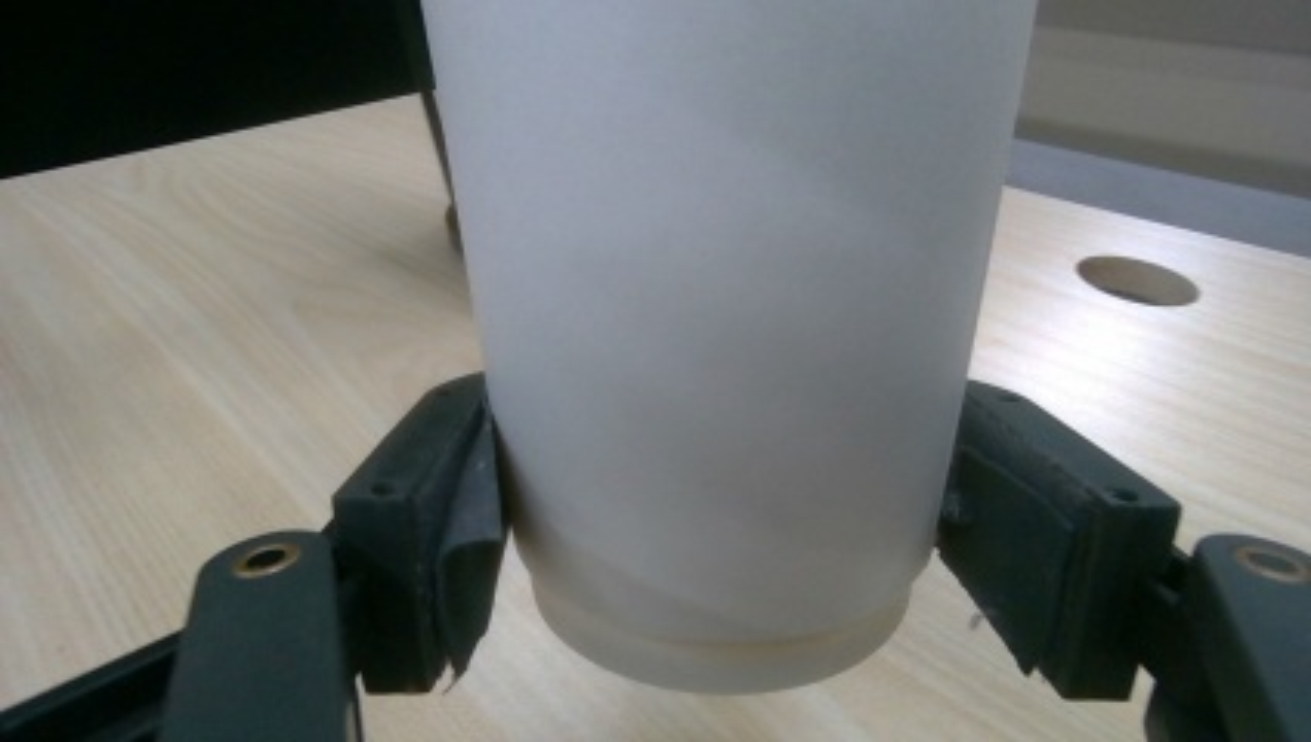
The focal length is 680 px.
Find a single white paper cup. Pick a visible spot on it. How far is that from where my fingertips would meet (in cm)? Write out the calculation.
Where the fingertips would meet: at (707, 410), depth ≈ 11.2 cm
Single white paper cup: at (728, 279), depth ≈ 5.7 cm
Ahead = object depth − fingertip depth = 5.7 − 11.2 = -5.5 cm
Right of the fingertips ≈ -0.3 cm
Down from the fingertips ≈ -1.4 cm
Total distance = √(ahead² + right² + down²) = √((-5.5)² + (-0.3)² + (-1.4)²) = 5.7 cm
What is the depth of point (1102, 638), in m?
0.067
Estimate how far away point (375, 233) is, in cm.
34.3
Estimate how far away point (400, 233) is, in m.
0.344
